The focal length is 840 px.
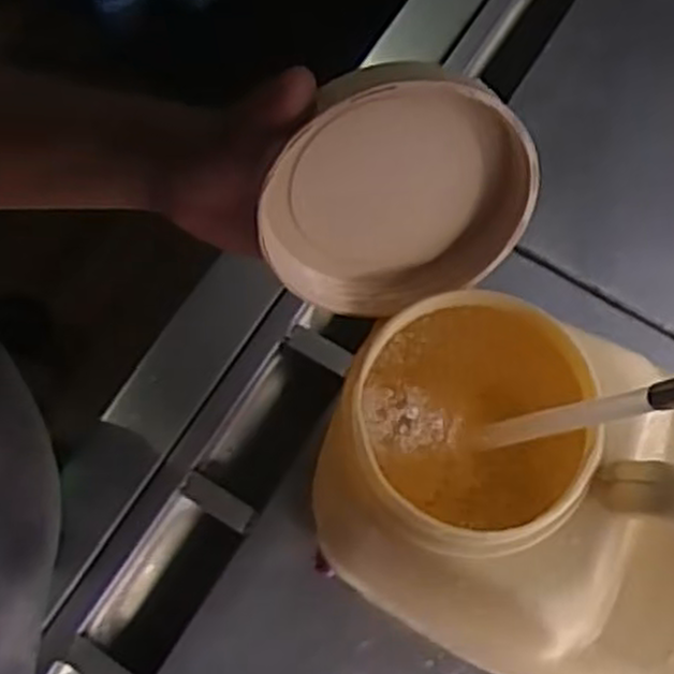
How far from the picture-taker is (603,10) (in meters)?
1.013

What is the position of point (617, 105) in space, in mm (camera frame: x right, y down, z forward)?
(336, -277, 1000)

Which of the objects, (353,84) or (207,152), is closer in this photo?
(353,84)

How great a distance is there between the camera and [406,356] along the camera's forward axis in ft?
1.439

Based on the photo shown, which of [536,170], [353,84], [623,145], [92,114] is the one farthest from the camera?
[623,145]

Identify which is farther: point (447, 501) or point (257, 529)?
point (257, 529)

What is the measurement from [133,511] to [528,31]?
28.98 inches

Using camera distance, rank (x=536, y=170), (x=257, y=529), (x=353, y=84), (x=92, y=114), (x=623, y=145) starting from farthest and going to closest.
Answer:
1. (x=623, y=145)
2. (x=257, y=529)
3. (x=92, y=114)
4. (x=536, y=170)
5. (x=353, y=84)

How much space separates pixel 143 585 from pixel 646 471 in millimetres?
579

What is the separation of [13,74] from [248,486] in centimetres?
55.0

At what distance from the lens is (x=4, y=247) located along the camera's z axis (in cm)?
153.0

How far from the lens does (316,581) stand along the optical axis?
0.780 m

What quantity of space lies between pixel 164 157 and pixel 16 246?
4.029 feet

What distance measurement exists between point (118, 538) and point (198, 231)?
1.521 feet

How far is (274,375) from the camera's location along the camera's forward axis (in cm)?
89.2

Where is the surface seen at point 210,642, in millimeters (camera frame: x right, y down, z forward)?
(-114, 275, 770)

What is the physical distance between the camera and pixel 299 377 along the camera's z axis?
92.5 cm

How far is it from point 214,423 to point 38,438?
0.318m

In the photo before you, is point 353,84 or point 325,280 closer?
point 353,84

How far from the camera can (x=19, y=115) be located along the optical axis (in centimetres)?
42.0

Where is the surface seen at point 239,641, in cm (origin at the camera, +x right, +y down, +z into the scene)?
(-8.8, 27.4, 77.1)

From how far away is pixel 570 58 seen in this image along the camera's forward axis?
1019 mm

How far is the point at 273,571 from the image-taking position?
30.64 inches
